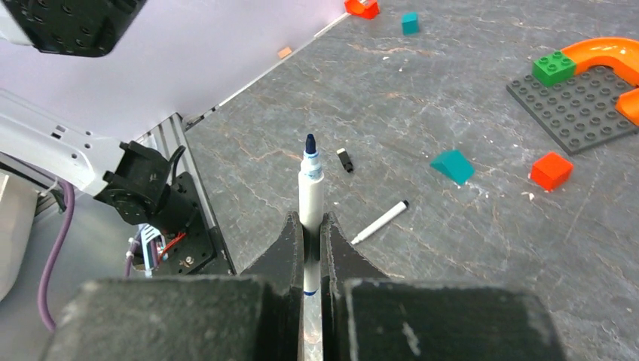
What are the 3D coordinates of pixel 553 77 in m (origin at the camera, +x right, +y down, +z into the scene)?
(0.282, -0.125, 0.386)

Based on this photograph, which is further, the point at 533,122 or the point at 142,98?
the point at 142,98

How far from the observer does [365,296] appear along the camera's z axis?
33 mm

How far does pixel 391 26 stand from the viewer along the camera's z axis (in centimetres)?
60.2

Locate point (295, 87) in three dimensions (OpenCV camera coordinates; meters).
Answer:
(-0.043, -0.176, 0.608)

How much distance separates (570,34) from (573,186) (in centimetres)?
24.7

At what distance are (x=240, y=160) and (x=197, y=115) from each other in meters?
0.267

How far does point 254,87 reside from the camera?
661mm

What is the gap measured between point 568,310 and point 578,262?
0.152 ft

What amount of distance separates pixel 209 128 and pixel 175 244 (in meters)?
0.250

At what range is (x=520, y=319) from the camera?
0.032 m

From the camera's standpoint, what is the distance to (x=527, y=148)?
1.223ft

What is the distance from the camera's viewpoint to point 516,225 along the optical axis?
1.090 ft

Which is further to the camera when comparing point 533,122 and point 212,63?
point 212,63

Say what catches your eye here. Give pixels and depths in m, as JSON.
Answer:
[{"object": "green brick", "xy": [554, 66], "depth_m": 0.384}, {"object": "grey baseplate", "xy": [580, 101], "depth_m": 0.370}, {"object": "white pen", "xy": [310, 188], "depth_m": 0.113}]

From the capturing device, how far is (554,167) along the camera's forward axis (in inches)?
12.81

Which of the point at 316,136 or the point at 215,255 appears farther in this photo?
the point at 316,136

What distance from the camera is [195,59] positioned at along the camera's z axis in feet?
2.208
